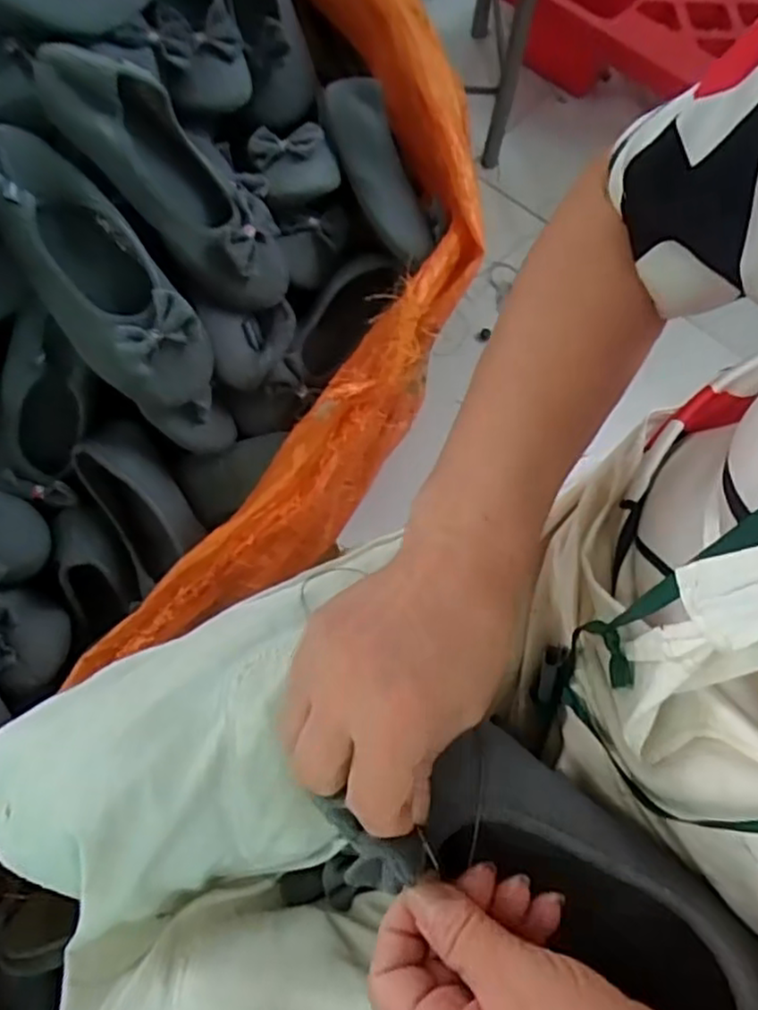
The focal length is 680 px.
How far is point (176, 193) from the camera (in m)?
0.554
